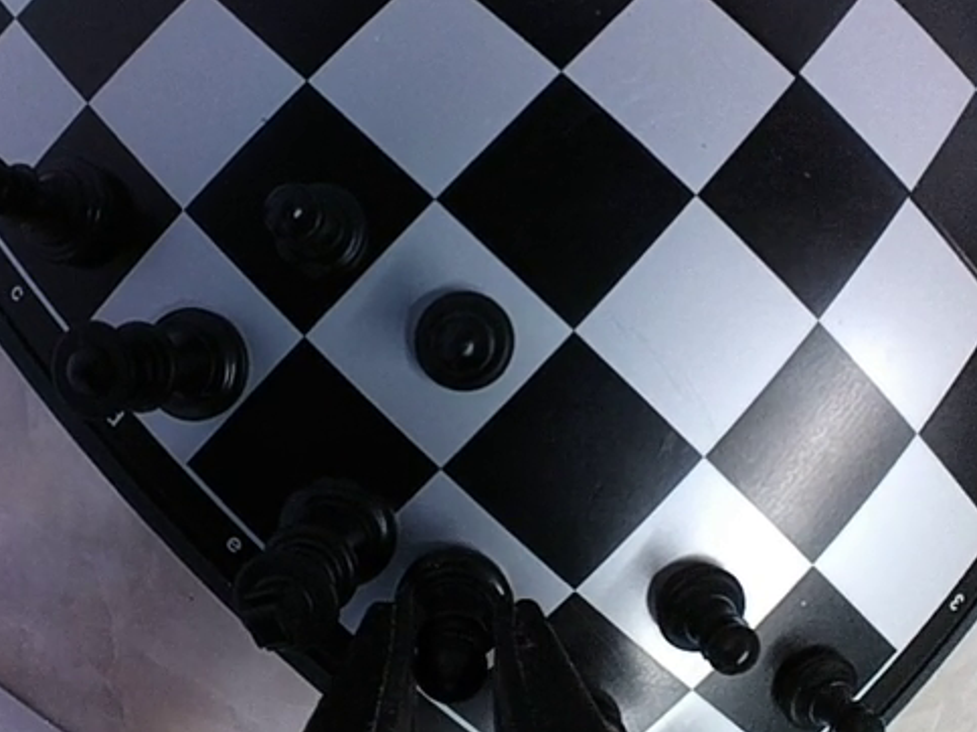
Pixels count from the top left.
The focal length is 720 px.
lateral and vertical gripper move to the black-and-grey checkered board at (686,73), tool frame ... 42 millimetres right, 67 millimetres up
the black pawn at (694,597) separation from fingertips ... 42 millimetres
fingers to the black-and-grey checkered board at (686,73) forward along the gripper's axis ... 60 millimetres
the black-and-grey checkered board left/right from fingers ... 42 millimetres right
